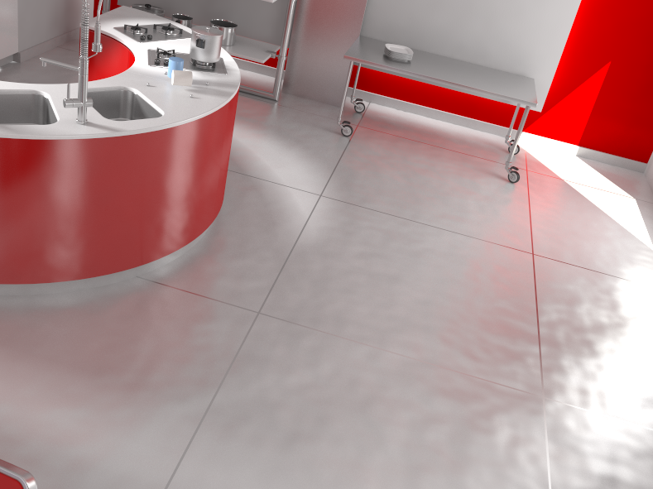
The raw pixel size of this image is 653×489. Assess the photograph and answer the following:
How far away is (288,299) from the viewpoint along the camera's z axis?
3.99 metres

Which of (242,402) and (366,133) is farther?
(366,133)

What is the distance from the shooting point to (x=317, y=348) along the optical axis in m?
3.68

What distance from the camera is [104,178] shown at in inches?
134

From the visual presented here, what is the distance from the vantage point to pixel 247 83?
6.81 m

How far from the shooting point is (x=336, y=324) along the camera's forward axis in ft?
12.7

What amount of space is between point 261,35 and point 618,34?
10.2 feet

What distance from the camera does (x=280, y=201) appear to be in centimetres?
493

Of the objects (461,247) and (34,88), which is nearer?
(34,88)

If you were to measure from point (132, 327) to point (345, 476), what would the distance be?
1265mm

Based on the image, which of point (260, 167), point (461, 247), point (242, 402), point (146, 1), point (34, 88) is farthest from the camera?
point (146, 1)

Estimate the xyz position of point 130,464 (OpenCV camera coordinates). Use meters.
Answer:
(-0.76, 0.85, 2.85)

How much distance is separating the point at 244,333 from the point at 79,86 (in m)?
1.41

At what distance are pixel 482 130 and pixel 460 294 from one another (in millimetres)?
2947

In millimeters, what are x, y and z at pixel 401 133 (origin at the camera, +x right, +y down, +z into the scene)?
(663, -978, 6459)

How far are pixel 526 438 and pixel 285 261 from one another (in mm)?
1664

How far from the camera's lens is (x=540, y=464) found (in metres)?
3.30

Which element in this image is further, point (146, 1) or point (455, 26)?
point (146, 1)

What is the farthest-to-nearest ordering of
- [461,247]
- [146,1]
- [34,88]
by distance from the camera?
[146,1]
[461,247]
[34,88]

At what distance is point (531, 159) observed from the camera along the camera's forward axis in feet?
21.4

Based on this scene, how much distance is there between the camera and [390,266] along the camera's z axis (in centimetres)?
450

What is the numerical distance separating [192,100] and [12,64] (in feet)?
10.1

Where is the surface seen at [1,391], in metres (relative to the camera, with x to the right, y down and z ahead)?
(-1.35, 0.61, 3.04)
